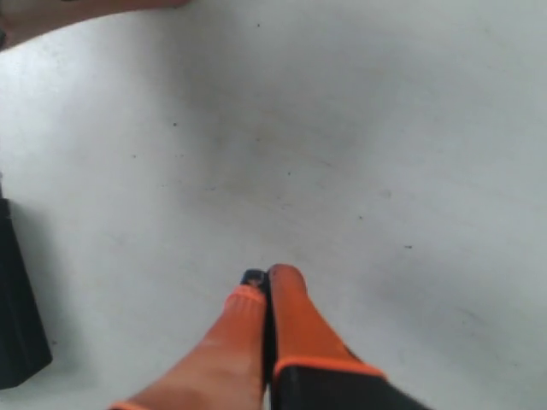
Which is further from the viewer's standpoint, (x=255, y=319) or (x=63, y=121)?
(x=63, y=121)

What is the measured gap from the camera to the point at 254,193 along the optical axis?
17.9 centimetres

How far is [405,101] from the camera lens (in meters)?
0.165

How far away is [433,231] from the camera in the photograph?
6.55 inches

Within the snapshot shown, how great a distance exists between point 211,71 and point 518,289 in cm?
15.0

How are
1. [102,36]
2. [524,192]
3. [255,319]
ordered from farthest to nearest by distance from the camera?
[102,36] > [524,192] > [255,319]

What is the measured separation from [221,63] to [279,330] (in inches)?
4.92

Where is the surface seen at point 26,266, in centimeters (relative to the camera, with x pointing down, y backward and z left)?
(3.8, -20.3, 11.7)

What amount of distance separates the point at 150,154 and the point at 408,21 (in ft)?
0.391

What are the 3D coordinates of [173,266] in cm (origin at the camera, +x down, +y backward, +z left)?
(3.5, -18.9, 4.4)

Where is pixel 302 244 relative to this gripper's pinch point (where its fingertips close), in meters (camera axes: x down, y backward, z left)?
(-0.008, -0.057, -0.013)

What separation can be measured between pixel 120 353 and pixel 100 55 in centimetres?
13.6

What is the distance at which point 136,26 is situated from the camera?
18.4cm

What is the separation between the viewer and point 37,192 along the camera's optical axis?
0.199m

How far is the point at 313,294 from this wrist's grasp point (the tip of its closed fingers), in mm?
62

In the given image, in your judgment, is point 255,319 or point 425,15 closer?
point 255,319

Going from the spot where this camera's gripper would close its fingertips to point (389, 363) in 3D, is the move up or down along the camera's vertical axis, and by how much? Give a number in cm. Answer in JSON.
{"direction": "down", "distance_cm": 4.0}

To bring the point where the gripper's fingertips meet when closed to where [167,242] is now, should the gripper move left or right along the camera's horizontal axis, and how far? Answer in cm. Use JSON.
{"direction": "left", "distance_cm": 4.6}

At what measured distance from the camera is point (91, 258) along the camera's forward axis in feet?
0.644

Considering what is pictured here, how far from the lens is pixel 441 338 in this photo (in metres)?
0.169

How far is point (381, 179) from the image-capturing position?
0.554 ft

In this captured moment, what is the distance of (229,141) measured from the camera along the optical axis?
7.07 inches

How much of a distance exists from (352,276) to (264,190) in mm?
51

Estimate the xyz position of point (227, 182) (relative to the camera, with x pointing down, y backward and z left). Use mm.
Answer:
(-2, -181, 19)

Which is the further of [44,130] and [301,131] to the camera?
[44,130]

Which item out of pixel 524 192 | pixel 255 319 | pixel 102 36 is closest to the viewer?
pixel 255 319

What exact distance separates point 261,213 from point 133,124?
70 millimetres
